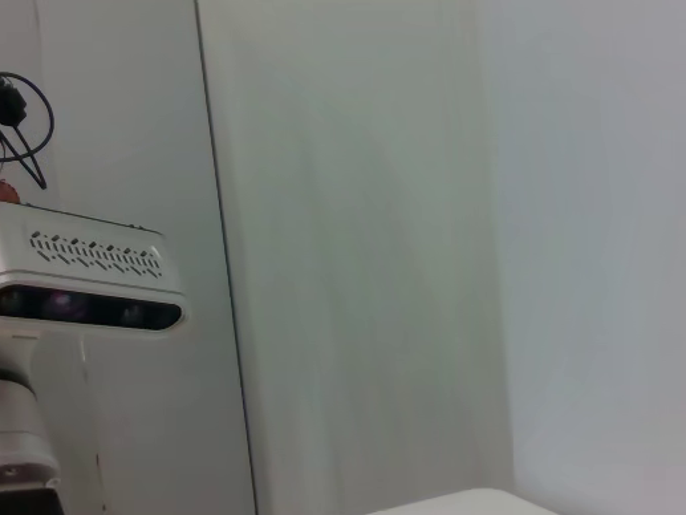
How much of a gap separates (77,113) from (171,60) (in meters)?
0.23

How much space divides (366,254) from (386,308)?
0.310 feet

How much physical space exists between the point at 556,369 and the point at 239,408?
1.17m

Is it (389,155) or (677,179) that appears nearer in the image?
(677,179)

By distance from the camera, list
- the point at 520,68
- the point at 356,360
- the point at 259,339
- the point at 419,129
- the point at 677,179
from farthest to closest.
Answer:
1. the point at 259,339
2. the point at 356,360
3. the point at 419,129
4. the point at 520,68
5. the point at 677,179

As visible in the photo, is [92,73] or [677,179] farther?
[92,73]

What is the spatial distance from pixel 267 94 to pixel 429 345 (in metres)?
0.64

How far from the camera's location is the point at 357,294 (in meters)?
1.25

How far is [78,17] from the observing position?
5.514ft

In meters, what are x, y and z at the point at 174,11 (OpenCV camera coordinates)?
(-0.357, -0.522, 1.735)

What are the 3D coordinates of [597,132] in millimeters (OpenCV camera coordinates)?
(194, -95, 614)

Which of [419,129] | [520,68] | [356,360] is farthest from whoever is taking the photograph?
[356,360]

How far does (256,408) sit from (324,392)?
352 mm

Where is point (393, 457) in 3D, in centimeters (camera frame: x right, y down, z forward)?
(7.5, 29.9, 119.3)

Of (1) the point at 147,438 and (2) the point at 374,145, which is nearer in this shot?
(2) the point at 374,145

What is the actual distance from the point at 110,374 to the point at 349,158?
0.76 meters

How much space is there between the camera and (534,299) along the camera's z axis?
69.9cm

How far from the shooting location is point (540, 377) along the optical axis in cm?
70.0

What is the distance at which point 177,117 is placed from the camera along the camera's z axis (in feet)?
5.64

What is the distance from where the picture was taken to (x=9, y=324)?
0.34m

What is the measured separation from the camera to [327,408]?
138.6cm

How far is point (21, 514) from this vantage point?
1.156 feet

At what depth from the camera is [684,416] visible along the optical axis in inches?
22.07
